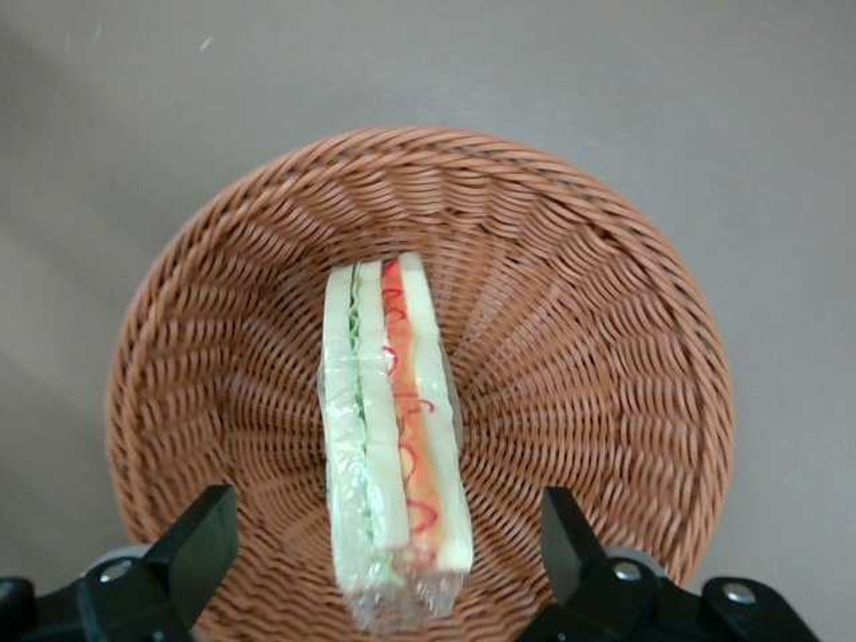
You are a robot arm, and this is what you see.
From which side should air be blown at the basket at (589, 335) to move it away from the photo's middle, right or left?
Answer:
Left
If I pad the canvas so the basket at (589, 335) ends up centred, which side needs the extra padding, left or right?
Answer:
Right
